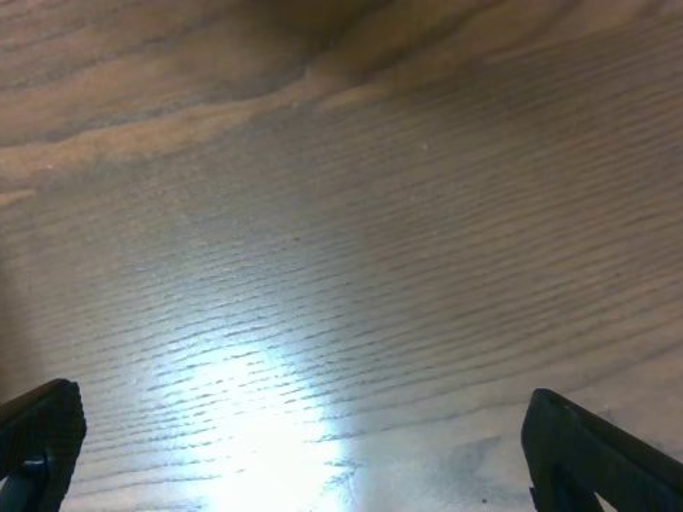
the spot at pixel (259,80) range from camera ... 20 cm
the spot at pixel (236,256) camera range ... 22 cm
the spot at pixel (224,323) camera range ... 22 cm
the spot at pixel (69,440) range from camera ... 9 cm
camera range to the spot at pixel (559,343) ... 24 cm
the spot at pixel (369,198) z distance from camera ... 22 cm
